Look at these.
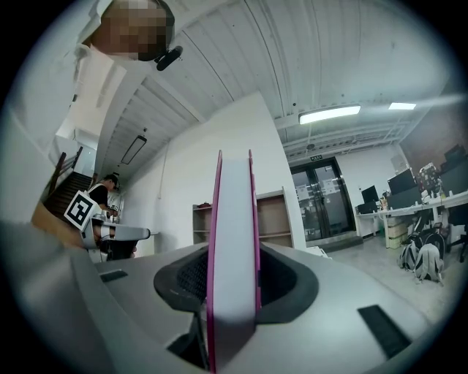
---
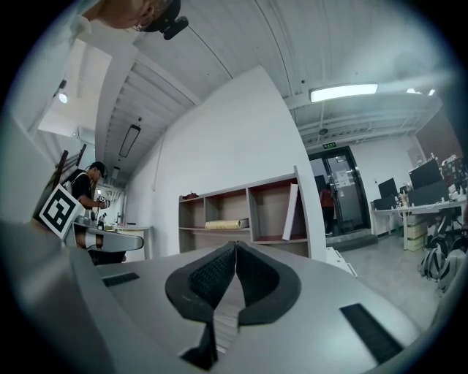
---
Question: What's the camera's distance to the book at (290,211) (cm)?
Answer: 42 cm

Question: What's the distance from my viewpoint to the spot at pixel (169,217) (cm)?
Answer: 113 cm

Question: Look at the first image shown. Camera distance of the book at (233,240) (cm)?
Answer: 8 cm

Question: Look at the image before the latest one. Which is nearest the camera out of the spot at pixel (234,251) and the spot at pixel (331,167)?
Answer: the spot at pixel (234,251)

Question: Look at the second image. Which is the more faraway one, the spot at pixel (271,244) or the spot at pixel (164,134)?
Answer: the spot at pixel (164,134)

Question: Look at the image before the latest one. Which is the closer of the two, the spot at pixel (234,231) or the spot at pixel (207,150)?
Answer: the spot at pixel (234,231)

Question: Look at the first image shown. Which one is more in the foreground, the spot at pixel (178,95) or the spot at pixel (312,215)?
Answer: the spot at pixel (178,95)

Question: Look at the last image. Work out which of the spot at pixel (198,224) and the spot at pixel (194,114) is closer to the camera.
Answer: the spot at pixel (198,224)

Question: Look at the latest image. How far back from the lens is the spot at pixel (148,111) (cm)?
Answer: 139 cm

